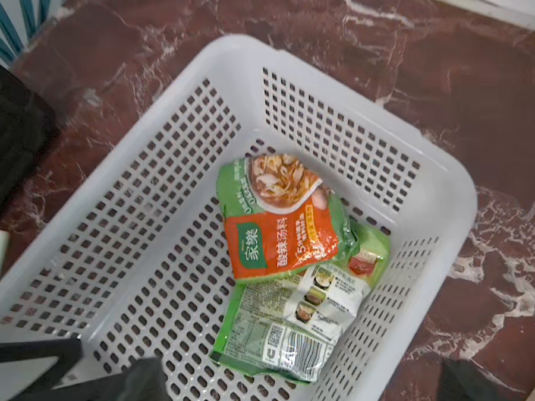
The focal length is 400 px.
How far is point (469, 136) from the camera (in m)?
0.417
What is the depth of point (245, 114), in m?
0.424
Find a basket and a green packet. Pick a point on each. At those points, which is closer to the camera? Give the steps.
Basket: pixel (119, 279), depth: about 38.6 cm
Green packet: pixel (290, 316), depth: about 35.0 cm
Depths: 35.0 < 38.6
Answer: green packet
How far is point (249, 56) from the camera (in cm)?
37.0
